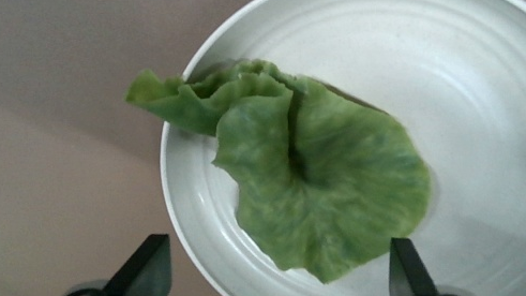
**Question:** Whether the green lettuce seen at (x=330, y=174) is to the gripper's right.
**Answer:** yes

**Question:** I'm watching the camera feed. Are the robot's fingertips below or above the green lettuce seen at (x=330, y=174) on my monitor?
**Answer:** below

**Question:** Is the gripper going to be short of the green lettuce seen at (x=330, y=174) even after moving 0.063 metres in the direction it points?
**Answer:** no

